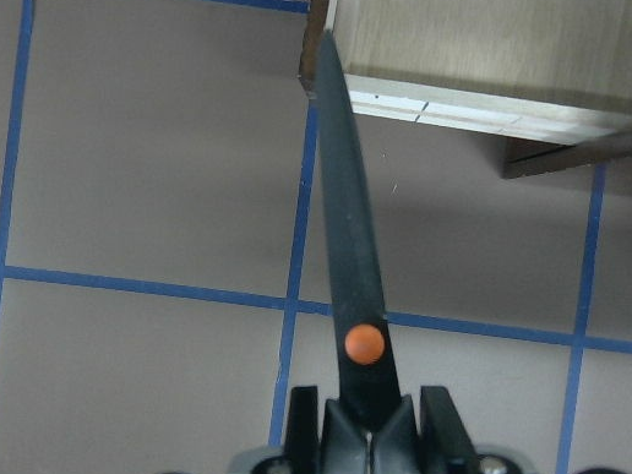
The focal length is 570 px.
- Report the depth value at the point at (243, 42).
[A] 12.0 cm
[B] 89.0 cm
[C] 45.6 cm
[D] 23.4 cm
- [C]
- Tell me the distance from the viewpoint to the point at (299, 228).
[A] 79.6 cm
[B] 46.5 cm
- [B]
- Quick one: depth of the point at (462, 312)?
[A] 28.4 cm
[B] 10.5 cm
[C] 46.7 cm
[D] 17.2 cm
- [C]
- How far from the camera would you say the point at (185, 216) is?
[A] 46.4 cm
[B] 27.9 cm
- [A]
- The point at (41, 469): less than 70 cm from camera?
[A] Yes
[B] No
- [A]
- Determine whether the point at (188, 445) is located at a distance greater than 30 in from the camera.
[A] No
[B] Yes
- [A]
